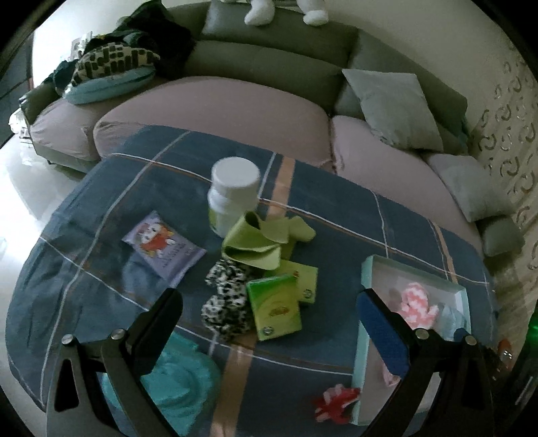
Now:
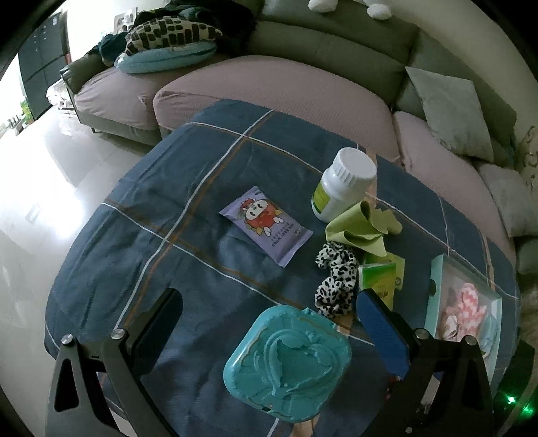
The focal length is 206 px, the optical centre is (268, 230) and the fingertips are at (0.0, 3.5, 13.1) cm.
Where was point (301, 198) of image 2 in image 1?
[198, 216]
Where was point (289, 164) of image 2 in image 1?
[190, 184]
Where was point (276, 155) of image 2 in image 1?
[179, 176]
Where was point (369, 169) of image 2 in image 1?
[249, 176]
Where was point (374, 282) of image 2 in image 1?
[266, 298]
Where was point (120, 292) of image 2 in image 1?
[50, 315]
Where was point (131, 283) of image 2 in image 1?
[57, 307]
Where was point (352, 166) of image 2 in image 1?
[225, 176]
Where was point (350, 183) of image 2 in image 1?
[226, 194]
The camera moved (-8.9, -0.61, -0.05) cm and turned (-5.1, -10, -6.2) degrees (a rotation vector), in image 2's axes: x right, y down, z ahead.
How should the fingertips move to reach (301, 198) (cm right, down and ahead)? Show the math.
Same point in image 1: (198, 216)
Lens distortion: small
Corrected for the turn = (198, 216) rotated by (5.1, 10, 6.2) degrees = (238, 193)
Shift in x = 238 - 301 = -63 px
Pixels from centre = 238 - 268 = -30 px
Depth = (focal length * move right - pixels from centre * move ahead) / shift = (206 * (-8.9) - (-30) * (-0.05)) / (-63) = (-1833.4 - 1.5) / (-63) = -1834.9 / (-63) = 29.1 cm
Right of the camera = (x - centre x) * depth / focal length = (301 - 268) * 29.1 / 206 = 4.7 cm
Down from the camera = (y - centre y) * depth / focal length = (198 - 230) * 29.1 / 206 = -4.5 cm
From the fingertips = (right, down, depth) - fingertips = (4.7, -4.5, 29.1) - (0.0, 3.5, 13.1) = (4.7, -8.0, 16.0) cm
Between the fingers? no
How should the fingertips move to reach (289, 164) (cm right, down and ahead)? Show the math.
Same point in image 1: (190, 184)
Lens distortion: too large to triangulate
Depth ~ 30.5 cm
Right of the camera ~ 3.2 cm
Down from the camera ~ -10.1 cm
From the fingertips = (right, down, depth) - fingertips = (3.2, -10.1, 30.5) - (0.0, 3.5, 13.1) = (3.2, -13.6, 17.4) cm
Between the fingers? no
